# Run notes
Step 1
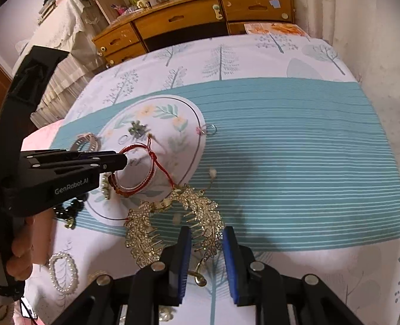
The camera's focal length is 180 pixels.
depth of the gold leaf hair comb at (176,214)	6.2 inches
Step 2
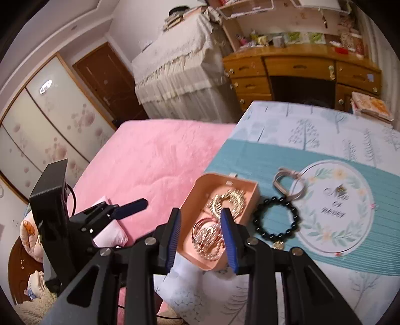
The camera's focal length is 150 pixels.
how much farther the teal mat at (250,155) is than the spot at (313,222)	6.4 inches
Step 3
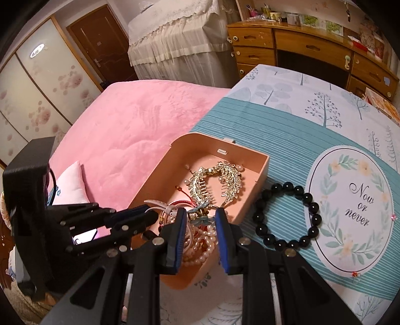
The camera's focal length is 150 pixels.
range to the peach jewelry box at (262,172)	6.1 inches
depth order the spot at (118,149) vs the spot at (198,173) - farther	the spot at (118,149)
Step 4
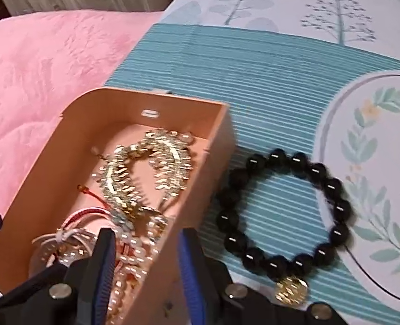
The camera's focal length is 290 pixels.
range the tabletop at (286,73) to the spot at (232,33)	3.4 inches
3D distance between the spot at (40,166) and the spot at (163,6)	46.8 inches
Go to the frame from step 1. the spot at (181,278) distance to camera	2.7 inches
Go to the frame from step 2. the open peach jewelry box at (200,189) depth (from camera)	13.4 inches
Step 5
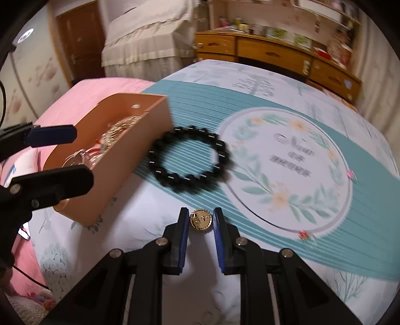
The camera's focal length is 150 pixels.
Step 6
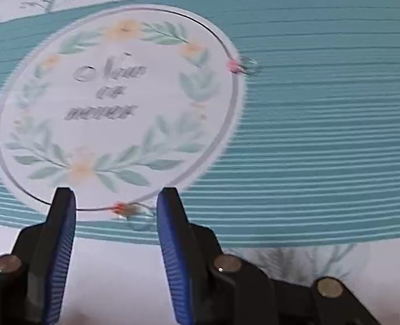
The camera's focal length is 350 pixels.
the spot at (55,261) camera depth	3.2 inches
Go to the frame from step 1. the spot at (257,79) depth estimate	9.3 inches
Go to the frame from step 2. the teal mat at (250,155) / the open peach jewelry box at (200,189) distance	6.0 inches
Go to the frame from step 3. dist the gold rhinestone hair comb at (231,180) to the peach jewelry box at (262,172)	2.0 inches
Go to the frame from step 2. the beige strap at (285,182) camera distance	11.1 inches
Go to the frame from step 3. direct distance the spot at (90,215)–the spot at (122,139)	21.8 inches
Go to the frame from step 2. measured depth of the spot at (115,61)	84.7 inches
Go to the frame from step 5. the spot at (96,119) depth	7.8 inches
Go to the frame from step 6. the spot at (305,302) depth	3.2 inches
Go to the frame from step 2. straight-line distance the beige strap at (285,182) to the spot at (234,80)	42.4 inches
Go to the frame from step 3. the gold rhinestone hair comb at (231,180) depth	7.8 inches
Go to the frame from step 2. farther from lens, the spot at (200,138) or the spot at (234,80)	the spot at (234,80)
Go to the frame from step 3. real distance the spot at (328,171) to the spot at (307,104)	6.2 inches
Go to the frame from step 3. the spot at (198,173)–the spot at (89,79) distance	99.8 inches
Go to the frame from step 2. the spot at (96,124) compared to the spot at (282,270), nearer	the spot at (282,270)
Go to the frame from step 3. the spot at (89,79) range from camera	59.8 inches
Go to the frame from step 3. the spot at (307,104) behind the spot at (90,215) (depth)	4.1 inches
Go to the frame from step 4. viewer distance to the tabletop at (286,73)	9.5 inches
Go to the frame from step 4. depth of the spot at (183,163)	8.0 inches
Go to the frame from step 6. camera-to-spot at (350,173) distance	7.7 inches
